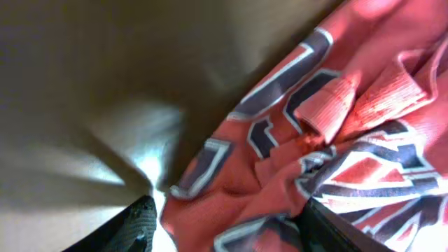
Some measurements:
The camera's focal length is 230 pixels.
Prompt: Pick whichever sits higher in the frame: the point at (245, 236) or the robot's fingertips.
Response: the robot's fingertips

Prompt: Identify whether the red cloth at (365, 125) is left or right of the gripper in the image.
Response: right

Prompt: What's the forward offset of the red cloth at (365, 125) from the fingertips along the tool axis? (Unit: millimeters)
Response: 12 millimeters

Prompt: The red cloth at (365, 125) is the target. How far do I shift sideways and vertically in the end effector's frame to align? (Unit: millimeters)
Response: 58 millimeters to the right, 32 millimeters up

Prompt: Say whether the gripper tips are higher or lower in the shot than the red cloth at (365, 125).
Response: lower

